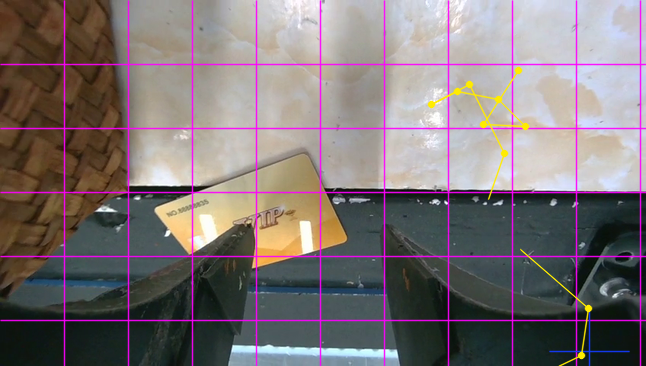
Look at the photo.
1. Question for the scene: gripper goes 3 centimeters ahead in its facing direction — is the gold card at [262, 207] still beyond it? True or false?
false
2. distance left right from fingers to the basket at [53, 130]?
I'd say 8.1 centimeters to the left.
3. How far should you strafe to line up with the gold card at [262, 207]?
Maybe 2.6 centimeters to the left.
